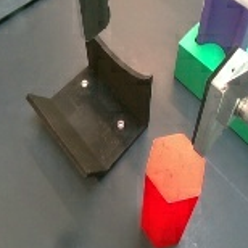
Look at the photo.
**Question:** Estimate the real-world distance between the dark fixture near (92, 115) and the point at (190, 71).
**Answer:** roughly 14.4 centimeters

**Question:** Is the dark fixture near (92, 115) out past 20 centimeters from the camera?
**Answer:** yes

**Question:** Hey, which is nearer the camera, the point at (152, 5) or the point at (55, 211)?
**Answer:** the point at (55, 211)

**Question:** So how far away from us is the point at (70, 229) in this picture?
**Answer:** roughly 28.6 centimeters

